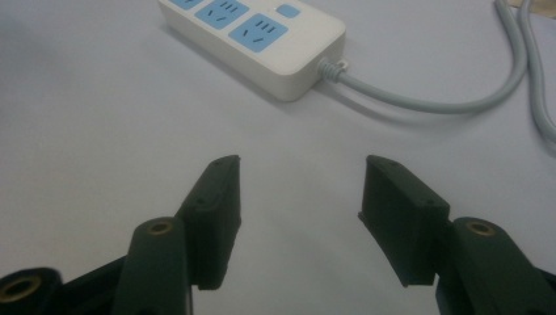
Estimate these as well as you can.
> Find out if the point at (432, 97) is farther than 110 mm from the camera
yes
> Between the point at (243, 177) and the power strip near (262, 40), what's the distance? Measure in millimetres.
102 mm
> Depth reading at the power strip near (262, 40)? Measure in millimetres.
208 mm
